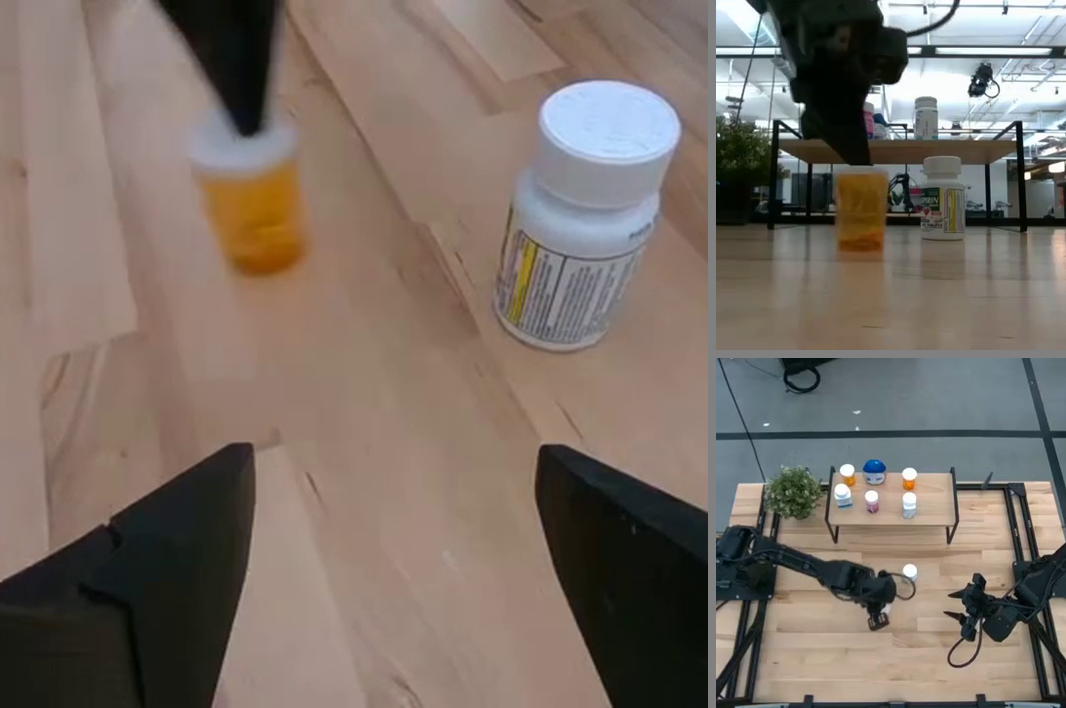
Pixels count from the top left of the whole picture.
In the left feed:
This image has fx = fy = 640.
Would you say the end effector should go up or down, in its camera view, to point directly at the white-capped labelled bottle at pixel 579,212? That's a move up.
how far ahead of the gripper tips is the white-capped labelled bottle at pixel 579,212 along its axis I'd say 4.6 inches.
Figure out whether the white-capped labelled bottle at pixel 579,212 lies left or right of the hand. Right, that's it.
